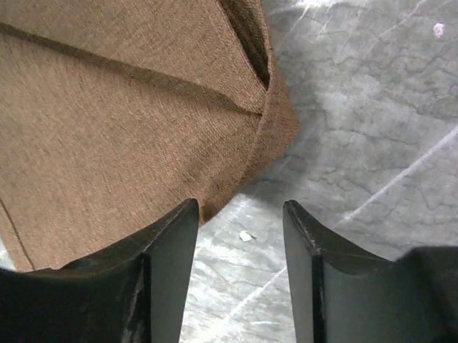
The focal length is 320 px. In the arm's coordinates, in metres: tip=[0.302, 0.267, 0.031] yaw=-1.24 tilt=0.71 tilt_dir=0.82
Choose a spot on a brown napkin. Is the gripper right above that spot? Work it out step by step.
Brown napkin: pixel (114, 109)
Where the gripper would land: (256, 192)
Gap right in the picture ≈ -0.076 m
Gap up in the picture ≈ 0.042 m
Picture right, in the arm's axes = (cos(yaw), sin(yaw)) = (cos(-1.24), sin(-1.24)) = (0.325, -0.946)
Picture up, in the arm's axes = (-sin(yaw), cos(yaw)) = (0.946, 0.325)
Move = gap right × picture right + gap up × picture up = -0.076 × (0.325, -0.946) + 0.042 × (0.946, 0.325) = (0.015, 0.086) m
New position = tip + move = (0.302, 0.267) + (0.015, 0.086) = (0.317, 0.353) m
Length of the move = √(0.015² + 0.086²) = 0.087 m
Lined up (within 0.02 m)? 0.087 ≥ 0.02, so no
